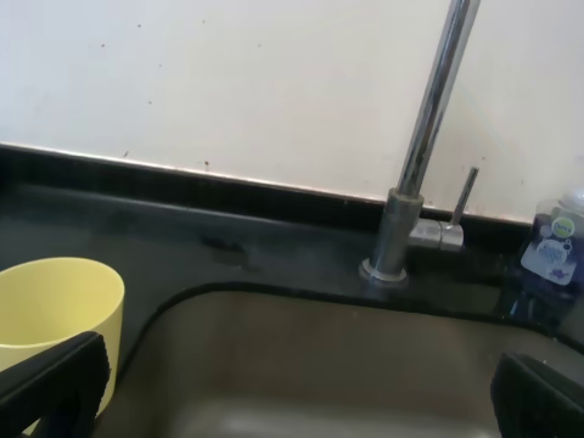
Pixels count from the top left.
Tool tip moves 0.52 m along its heading. Still short of the soap bottle at (573, 231) afterwards? Yes or no?
no

How much lateral travel brings the tool tip in line with the yellow cup at (51, 298)? Use a full sentence.
The off-center distance of the yellow cup at (51, 298) from the gripper centerline is 0.157 m left.

Figure out the distance from the fingertips to the faucet at (405, 230). Use a full sentence.
Right now, the faucet at (405, 230) is 0.326 m from the gripper tips.

Determine the left-right offset of the soap bottle at (573, 231) from the fingertips. Use a full sentence.
Lining my fingers up with the soap bottle at (573, 231) takes a sideways move of 0.289 m right.

